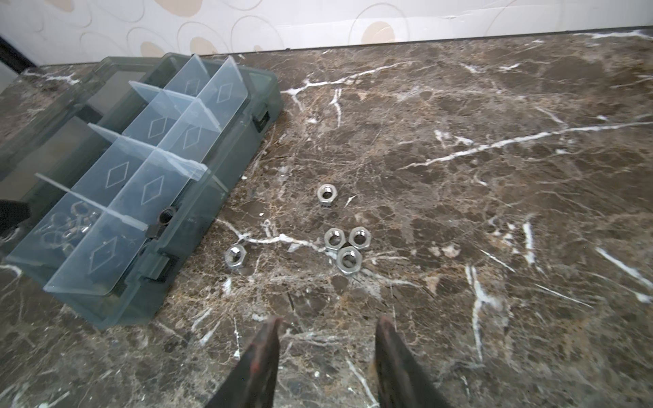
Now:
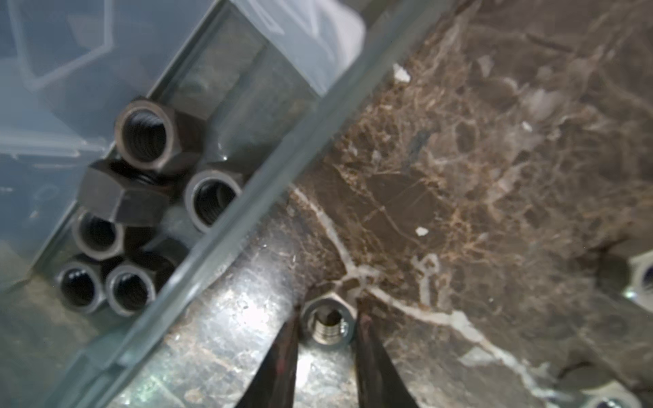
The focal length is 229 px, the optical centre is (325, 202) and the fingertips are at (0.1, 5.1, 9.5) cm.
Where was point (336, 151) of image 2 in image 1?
[229, 203]
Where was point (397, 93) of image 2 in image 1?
[244, 182]
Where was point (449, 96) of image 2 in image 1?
[259, 177]
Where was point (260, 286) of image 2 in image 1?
[207, 258]
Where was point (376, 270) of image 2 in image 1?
[249, 233]
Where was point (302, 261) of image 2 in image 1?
[222, 241]
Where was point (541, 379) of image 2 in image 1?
[319, 244]
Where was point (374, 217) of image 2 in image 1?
[245, 216]
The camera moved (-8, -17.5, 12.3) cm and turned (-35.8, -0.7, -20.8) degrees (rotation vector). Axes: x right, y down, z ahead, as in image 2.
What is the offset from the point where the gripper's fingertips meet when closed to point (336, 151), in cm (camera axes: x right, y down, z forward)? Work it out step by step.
In image 1: (229, 203)
Lens distortion: small
Without the rotation = (229, 203) rotated by (35.8, 0.7, 20.8) degrees = (244, -7)
Parallax in y = -7 - 151 = -158 px
Pixels from centre = -7 - 202 = -209 px
Depth = (focal length * move down - pixels from centre * move ahead) / parallax = (229 * (-17.5) - (-209) * 12.3) / (-158) = (-4007.5 - (-2570.7)) / (-158) = -1436.8 / (-158) = 9.1 cm
Right of the camera = (x - centre x) * depth / focal length = (336 - 325) * 9.1 / 229 = 0.4 cm
Down from the camera = (y - centre y) * depth / focal length = (151 - 202) * 9.1 / 229 = -2.0 cm
From the fingertips = (right, down, depth) - fingertips = (0.4, -2.0, 9.1) - (0.1, 5.1, 9.5) = (0.3, -7.1, -0.4) cm
Between the fingers? no
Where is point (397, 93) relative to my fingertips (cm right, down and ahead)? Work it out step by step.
In image 1: (244, 182)
Lens distortion: small
Without the rotation = (244, 182) rotated by (35.8, 0.7, 20.8) degrees = (267, -35)
Parallax in x = 267 - 397 = -130 px
Pixels from centre = 267 - 325 = -58 px
Depth = (focal length * move right - pixels from centre * move ahead) / parallax = (229 * (-8) - (-58) * 12.3) / (-130) = (-1832 - (-713.4)) / (-130) = -1118.6 / (-130) = 8.6 cm
Right of the camera ~ 2.7 cm
Down from the camera ~ -3.8 cm
From the fingertips = (right, down, depth) - fingertips = (2.7, -3.8, 8.6) - (0.1, 5.1, 9.5) = (2.6, -8.9, -0.9) cm
Between the fingers? no
